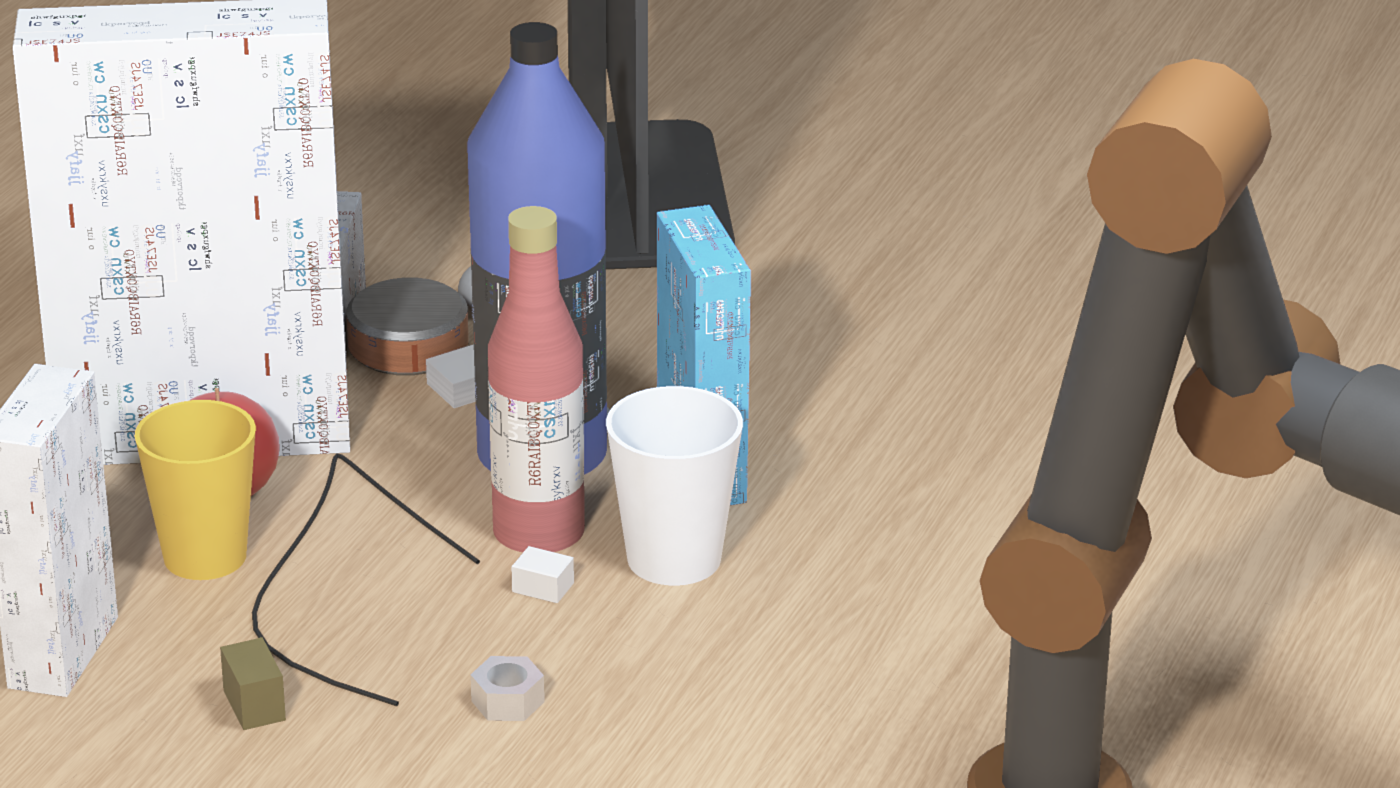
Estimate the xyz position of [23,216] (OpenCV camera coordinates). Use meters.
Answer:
(-0.509, -0.133, 2.695)

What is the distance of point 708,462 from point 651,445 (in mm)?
83

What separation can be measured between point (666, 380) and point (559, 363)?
0.488 feet

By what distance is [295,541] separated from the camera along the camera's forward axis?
7.611ft

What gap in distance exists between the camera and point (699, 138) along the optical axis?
2788 mm

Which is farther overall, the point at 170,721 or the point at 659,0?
the point at 659,0

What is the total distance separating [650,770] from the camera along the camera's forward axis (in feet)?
6.962

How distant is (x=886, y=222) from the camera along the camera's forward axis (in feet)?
8.844

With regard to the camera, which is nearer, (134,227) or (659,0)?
(134,227)

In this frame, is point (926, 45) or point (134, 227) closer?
point (134, 227)

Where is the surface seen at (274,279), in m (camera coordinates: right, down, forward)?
(-0.278, -0.075, 2.341)

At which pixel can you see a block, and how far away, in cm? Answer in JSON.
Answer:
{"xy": [542, 574], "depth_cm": 226.0}

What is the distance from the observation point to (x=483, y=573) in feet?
7.533

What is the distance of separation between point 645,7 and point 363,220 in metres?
0.444

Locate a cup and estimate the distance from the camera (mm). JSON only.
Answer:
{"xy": [674, 479], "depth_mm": 2231}

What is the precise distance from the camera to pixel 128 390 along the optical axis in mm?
2373

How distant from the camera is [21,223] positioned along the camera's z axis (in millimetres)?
2686

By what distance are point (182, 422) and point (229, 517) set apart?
74 mm

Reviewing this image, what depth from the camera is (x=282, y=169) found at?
90.53 inches
